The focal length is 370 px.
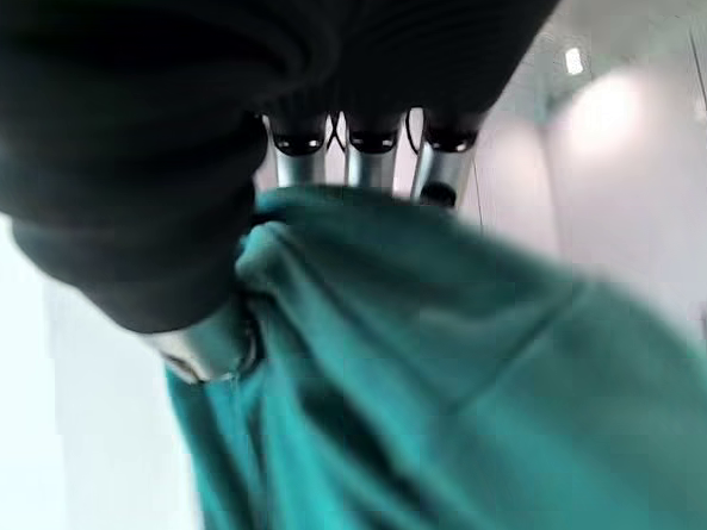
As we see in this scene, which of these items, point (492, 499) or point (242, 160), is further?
point (492, 499)

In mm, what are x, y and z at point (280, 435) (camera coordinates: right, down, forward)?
(-18, 42, 89)

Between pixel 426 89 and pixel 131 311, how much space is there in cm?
7.9

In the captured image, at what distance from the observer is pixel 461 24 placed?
69mm

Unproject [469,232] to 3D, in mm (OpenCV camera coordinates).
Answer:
(33, -9, 111)

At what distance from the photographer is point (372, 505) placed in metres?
0.081

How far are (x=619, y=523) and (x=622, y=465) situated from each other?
13mm

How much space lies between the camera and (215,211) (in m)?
0.062

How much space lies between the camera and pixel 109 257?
0.059m

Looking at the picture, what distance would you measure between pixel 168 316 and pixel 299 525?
0.061 metres

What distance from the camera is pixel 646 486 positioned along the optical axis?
8.7cm

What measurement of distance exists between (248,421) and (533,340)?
0.078 m

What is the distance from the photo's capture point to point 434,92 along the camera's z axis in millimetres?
90

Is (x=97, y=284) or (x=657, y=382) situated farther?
(x=657, y=382)

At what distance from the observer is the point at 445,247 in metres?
0.106

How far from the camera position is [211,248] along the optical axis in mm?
66

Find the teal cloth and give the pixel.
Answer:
[439,406]
